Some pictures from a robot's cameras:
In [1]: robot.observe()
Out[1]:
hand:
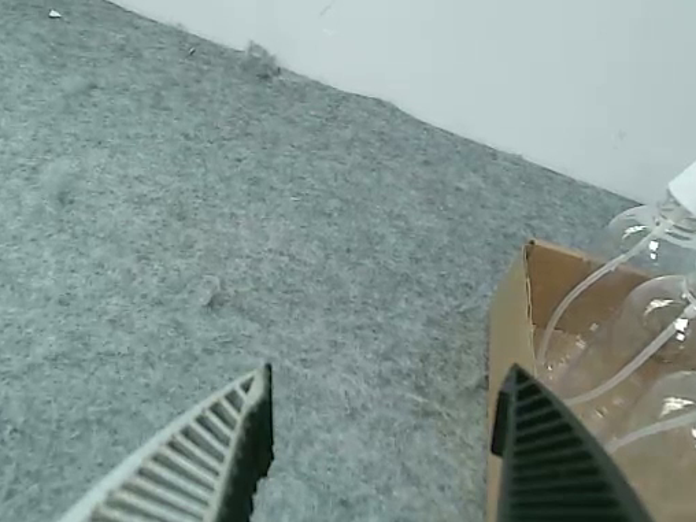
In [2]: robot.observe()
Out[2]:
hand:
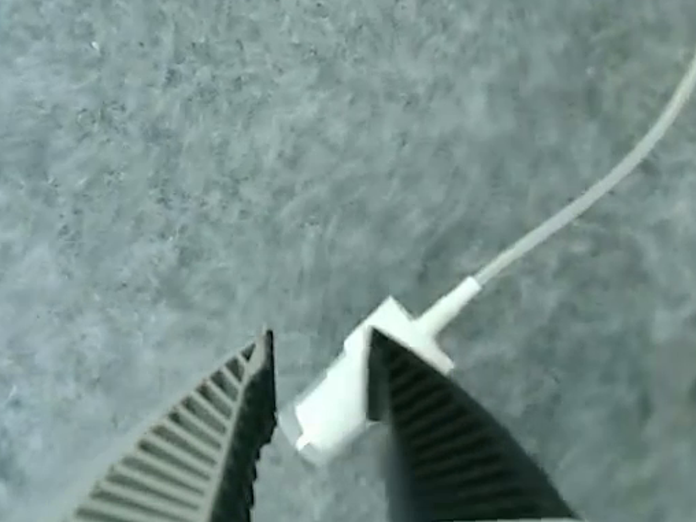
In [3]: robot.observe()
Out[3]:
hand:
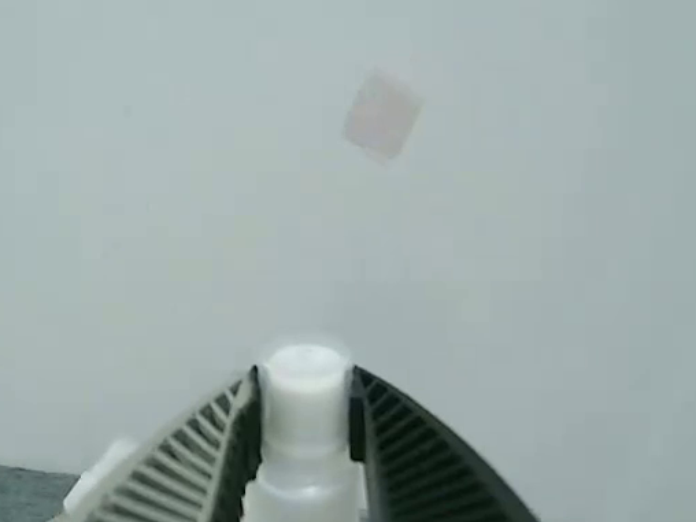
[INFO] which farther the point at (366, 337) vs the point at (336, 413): point at (366, 337)
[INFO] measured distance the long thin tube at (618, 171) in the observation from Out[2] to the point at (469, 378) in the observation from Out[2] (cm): 5.9
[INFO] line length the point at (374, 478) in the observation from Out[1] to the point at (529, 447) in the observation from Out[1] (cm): 19.3
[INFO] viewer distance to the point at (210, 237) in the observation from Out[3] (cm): 48.2
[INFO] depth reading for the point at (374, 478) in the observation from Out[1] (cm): 28.3
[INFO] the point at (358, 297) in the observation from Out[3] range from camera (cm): 55.6
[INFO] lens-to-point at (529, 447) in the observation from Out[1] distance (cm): 10.4
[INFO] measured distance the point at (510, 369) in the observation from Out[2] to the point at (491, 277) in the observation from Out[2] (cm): 2.4
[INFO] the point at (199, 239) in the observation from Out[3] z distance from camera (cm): 48.1
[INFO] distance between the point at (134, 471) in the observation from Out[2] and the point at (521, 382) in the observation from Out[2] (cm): 9.7
